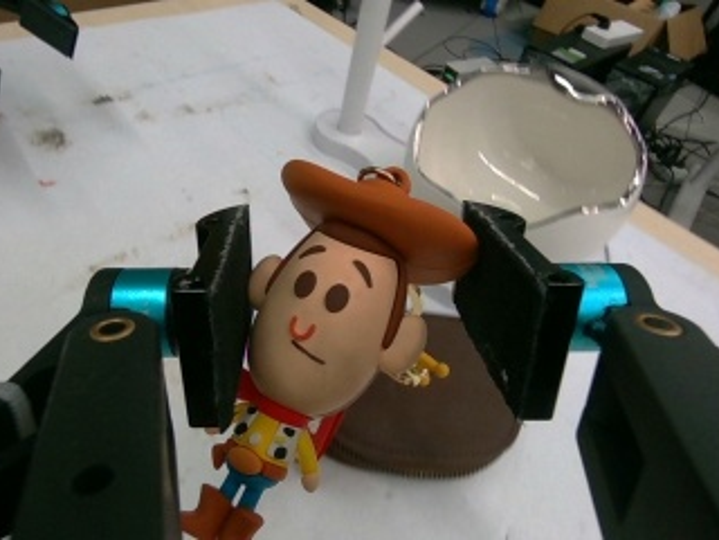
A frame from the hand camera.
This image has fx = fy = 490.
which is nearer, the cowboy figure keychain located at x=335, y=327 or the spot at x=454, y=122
the cowboy figure keychain located at x=335, y=327
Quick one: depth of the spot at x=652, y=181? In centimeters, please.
181.7 cm
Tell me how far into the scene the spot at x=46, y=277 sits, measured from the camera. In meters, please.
0.268 m
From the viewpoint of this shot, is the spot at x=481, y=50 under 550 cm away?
yep
